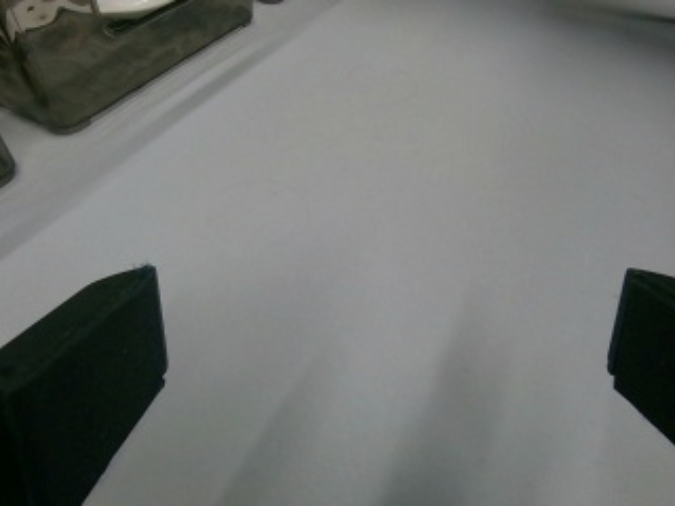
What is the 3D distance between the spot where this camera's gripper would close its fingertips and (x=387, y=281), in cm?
5.8

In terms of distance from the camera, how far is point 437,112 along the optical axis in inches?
9.61

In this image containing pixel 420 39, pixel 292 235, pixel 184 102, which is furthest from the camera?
pixel 420 39

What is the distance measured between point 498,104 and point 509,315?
14.2cm

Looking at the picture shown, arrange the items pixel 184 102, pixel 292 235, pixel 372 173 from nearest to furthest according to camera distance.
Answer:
pixel 292 235 → pixel 372 173 → pixel 184 102

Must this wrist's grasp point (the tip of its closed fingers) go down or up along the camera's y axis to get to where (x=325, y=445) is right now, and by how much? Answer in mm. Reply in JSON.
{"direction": "down", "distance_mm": 48}

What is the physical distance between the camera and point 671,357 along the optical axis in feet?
0.235

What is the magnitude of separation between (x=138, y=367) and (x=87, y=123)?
172mm

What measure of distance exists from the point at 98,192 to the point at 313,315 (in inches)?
4.05

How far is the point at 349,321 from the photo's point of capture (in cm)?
15.8

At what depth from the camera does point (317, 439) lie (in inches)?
5.21

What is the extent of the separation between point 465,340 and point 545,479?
0.047 m

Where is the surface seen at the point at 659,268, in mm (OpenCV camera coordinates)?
(134, 7, 187)

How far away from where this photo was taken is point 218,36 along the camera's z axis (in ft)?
0.868

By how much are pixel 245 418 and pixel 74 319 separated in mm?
77

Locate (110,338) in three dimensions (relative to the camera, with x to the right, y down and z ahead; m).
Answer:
(-0.035, 0.013, 0.072)

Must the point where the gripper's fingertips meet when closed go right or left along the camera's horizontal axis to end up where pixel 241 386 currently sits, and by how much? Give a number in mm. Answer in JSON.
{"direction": "left", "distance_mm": 41}

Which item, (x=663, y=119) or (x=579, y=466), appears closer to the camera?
(x=579, y=466)

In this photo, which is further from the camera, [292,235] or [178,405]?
[292,235]

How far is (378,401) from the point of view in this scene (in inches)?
5.56

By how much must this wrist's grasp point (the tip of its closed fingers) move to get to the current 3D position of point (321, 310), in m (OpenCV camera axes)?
(-0.017, 0.013, 0.047)

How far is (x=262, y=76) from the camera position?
0.251 m

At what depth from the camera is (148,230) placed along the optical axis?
17.6 centimetres

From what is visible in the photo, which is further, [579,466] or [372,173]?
[372,173]

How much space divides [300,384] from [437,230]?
0.086m

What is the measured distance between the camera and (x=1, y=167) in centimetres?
18.1

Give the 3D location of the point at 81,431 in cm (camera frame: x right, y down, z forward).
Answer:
(-3.7, 2.6, 6.6)
